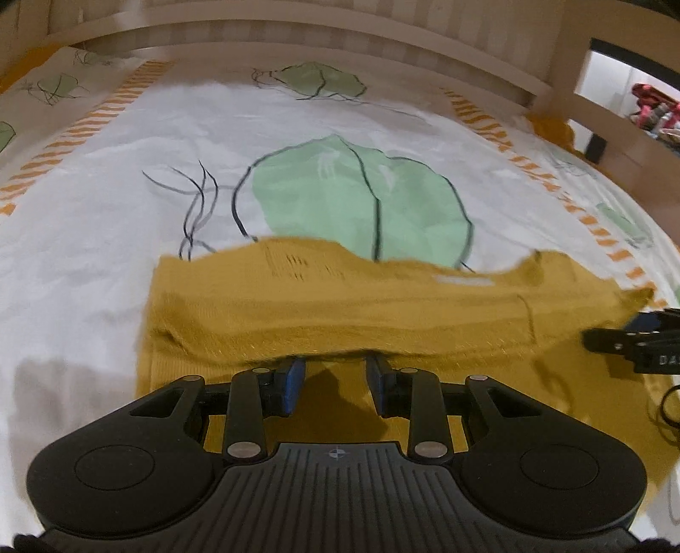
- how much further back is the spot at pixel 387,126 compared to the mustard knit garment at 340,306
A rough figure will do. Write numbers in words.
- three hundred one millimetres
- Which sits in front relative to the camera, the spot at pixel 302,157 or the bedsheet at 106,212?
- the bedsheet at 106,212
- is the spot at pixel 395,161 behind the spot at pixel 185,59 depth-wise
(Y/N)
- N
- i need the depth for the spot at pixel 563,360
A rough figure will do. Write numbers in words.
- one hundred seventy-five millimetres
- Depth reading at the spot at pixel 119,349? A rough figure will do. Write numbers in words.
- one hundred forty-one millimetres
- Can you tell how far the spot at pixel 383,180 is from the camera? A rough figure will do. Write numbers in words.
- three hundred twenty-nine millimetres
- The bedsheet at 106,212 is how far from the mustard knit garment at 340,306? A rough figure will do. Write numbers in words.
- two hundred twenty-two millimetres
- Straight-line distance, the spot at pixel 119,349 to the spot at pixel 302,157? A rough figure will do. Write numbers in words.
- two hundred seventy-six millimetres
